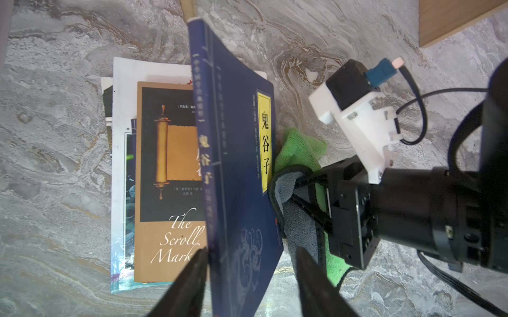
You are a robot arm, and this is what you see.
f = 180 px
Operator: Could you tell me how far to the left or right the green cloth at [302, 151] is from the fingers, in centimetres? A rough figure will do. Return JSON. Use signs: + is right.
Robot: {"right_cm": 6}
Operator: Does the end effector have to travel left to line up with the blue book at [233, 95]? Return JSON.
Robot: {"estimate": true}
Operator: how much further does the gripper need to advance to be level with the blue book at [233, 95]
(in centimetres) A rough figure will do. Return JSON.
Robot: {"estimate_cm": 6}
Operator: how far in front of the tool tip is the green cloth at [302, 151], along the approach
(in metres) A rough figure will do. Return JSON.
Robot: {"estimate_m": 0.12}
